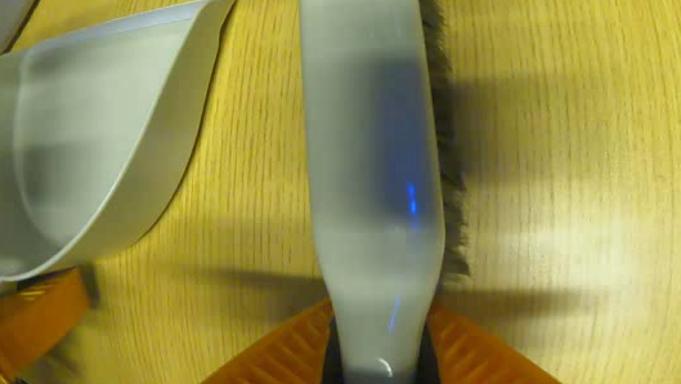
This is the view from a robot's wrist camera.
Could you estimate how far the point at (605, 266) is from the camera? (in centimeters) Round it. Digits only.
14
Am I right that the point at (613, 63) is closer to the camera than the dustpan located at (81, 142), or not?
Yep.
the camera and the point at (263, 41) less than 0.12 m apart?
Nope.
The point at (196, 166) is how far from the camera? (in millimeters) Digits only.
186
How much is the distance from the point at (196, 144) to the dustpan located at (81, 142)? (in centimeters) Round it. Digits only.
9
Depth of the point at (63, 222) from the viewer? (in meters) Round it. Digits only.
0.22
